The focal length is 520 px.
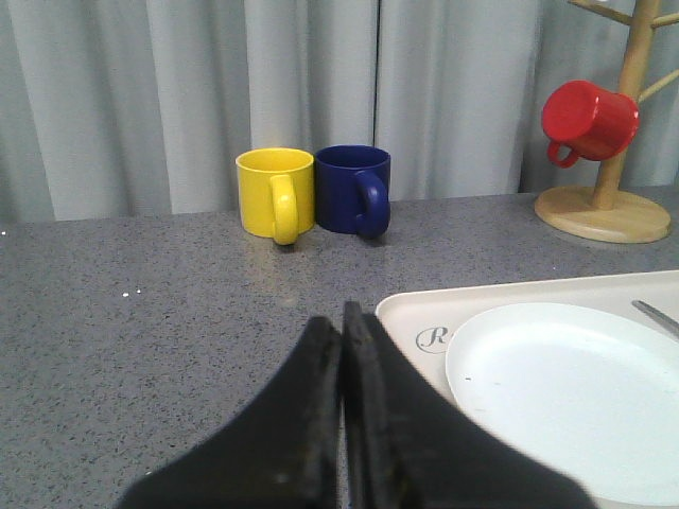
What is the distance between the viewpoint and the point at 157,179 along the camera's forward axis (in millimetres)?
666

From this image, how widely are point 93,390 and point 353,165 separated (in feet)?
1.240

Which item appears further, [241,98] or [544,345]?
[241,98]

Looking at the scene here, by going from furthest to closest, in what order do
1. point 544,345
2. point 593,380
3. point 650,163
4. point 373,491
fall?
point 650,163 > point 544,345 > point 593,380 > point 373,491

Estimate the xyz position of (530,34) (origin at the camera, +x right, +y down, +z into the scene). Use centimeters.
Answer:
(22.1, -22.8, 60.8)

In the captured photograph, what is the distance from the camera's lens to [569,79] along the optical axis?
0.664m

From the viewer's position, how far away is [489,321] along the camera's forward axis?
41.7 cm

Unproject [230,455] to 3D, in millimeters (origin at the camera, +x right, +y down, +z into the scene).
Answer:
(-14, 28, 65)

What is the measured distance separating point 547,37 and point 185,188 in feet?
1.575

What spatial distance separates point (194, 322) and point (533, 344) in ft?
0.912

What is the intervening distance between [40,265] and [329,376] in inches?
21.27

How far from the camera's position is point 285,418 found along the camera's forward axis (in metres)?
0.075

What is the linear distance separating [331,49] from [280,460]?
59.3 cm

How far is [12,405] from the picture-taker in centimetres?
35.9

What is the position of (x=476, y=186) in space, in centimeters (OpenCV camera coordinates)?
(18.4, -6.0, 70.1)

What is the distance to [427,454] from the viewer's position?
6.5cm

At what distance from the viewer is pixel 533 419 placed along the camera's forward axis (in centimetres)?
34.4

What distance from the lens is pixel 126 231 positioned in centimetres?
60.9

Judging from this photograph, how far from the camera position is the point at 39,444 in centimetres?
32.9

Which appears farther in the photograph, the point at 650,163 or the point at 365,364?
the point at 650,163

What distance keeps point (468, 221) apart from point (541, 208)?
92mm

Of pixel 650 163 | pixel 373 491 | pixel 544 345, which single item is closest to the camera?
pixel 373 491

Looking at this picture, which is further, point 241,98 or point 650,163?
point 650,163
